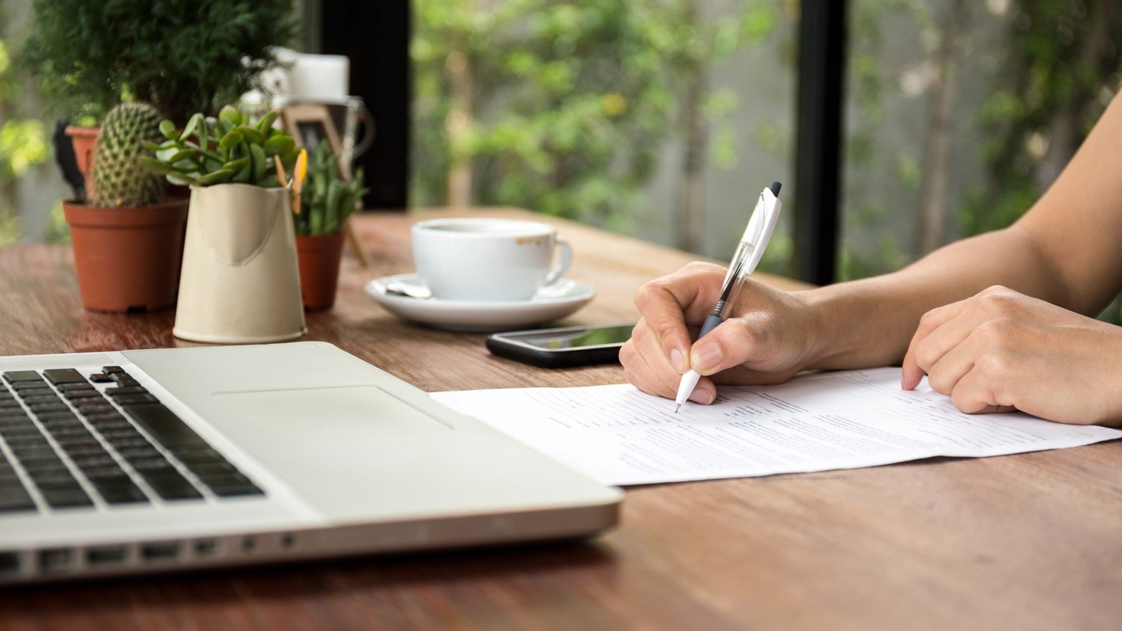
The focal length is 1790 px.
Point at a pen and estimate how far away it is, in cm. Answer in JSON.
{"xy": [737, 274], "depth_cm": 99.3}
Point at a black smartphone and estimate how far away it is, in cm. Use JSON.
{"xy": [562, 344], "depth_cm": 109.5}
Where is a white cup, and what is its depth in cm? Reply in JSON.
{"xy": [488, 258], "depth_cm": 117.8}
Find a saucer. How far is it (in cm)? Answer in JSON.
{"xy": [473, 309], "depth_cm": 116.3}
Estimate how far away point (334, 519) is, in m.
0.72
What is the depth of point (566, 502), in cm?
74.8
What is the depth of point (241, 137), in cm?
110.9
